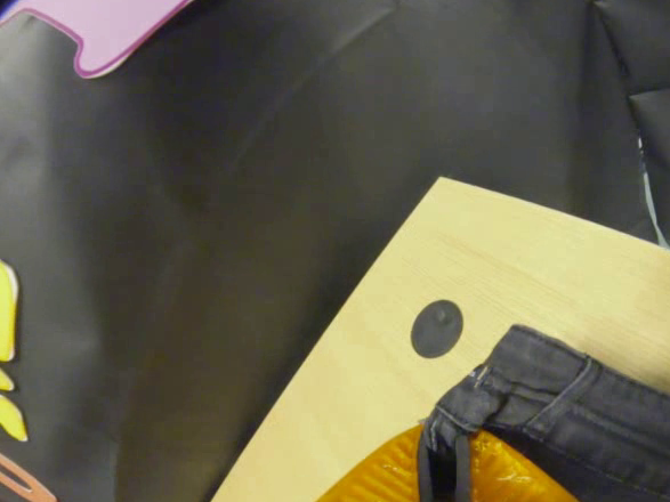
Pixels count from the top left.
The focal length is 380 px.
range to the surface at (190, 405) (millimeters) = 408
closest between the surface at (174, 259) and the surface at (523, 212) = surface at (523, 212)
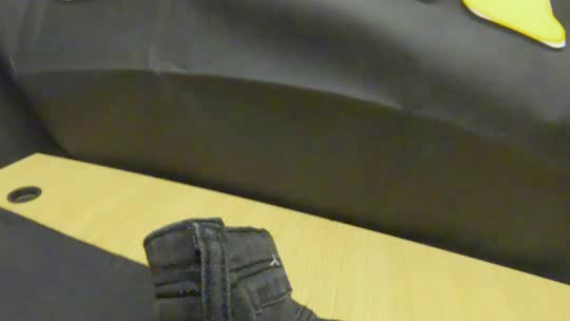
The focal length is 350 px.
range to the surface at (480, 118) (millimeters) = 414
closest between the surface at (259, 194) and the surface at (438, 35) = surface at (438, 35)
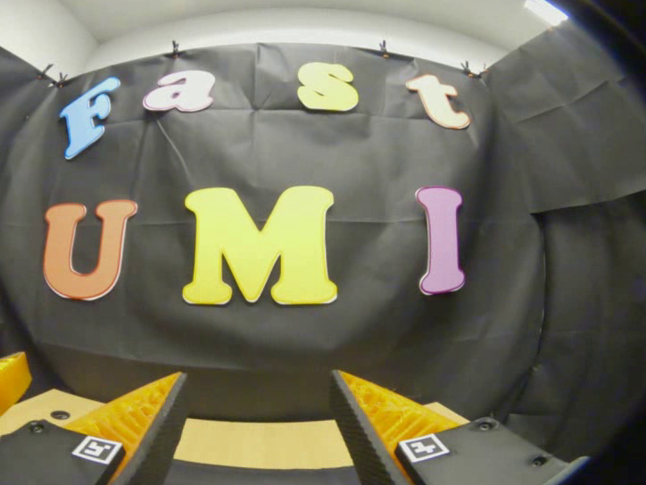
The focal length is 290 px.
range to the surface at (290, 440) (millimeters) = 501
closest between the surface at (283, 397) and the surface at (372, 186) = surface at (283, 397)
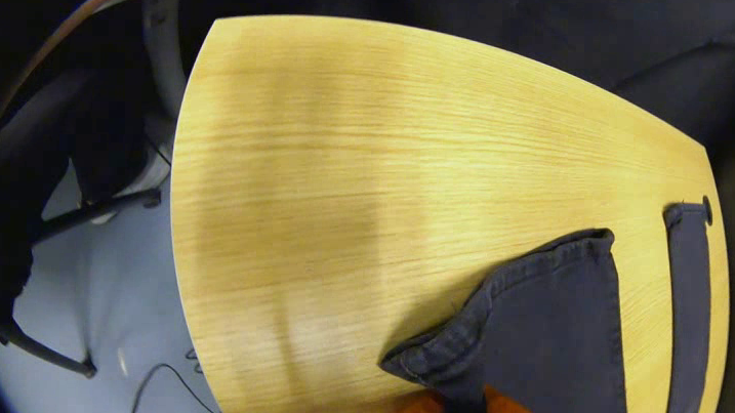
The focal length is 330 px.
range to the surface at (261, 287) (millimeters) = 128
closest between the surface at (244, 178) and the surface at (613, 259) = surface at (244, 178)
